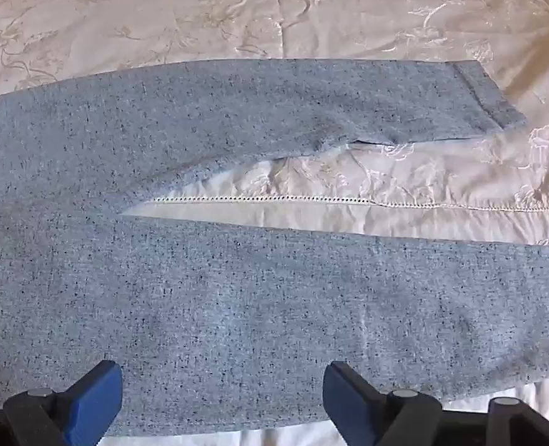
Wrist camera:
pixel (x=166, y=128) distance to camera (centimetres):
50.5
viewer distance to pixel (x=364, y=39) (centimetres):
62.9
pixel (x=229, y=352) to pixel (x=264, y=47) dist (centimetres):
41.3
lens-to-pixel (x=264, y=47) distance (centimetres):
59.5
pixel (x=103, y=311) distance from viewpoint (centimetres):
37.3
